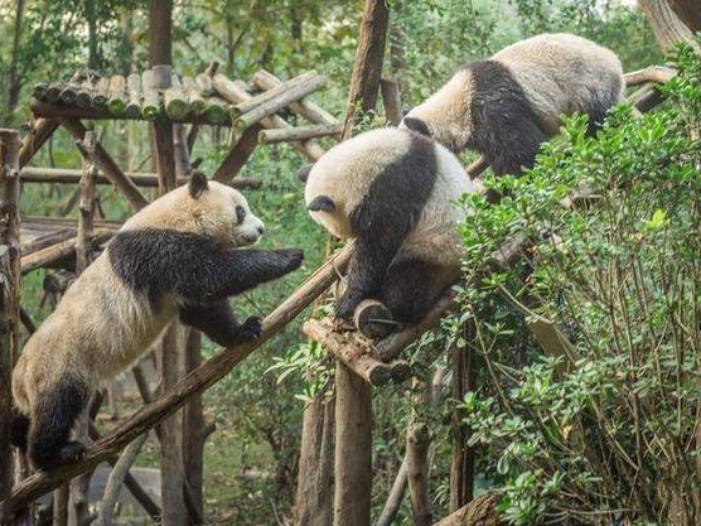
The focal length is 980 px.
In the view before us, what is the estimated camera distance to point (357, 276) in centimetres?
475

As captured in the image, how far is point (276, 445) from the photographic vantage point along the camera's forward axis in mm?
8530

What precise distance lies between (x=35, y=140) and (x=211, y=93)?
4.52 feet

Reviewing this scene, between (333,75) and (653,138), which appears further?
(333,75)

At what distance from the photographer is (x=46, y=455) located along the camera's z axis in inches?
171

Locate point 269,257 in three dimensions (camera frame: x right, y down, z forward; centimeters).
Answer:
(-38, -2, 460)

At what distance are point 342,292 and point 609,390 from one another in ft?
5.40

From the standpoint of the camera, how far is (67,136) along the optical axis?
13389 millimetres

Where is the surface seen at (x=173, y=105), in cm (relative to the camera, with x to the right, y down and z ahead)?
(-120, -107, 669)

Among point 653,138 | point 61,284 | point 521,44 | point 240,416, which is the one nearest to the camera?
point 653,138

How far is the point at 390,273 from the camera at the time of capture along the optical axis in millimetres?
4751

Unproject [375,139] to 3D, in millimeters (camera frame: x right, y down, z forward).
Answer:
(125, -628, 4999)

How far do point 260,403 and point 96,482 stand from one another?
3.25 m

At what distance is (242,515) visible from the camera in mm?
8739

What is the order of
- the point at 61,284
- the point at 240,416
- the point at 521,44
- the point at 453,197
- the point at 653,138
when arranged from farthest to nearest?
the point at 240,416 > the point at 61,284 > the point at 521,44 > the point at 453,197 > the point at 653,138

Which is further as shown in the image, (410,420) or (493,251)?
(410,420)

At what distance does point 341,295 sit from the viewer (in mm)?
4889

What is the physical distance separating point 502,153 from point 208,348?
4.57 m

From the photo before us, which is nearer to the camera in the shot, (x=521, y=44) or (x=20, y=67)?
(x=521, y=44)

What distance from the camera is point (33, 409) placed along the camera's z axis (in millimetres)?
4450

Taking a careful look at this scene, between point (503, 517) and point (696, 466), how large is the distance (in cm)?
76

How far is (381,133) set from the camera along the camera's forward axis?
16.6ft

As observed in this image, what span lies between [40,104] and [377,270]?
330 centimetres
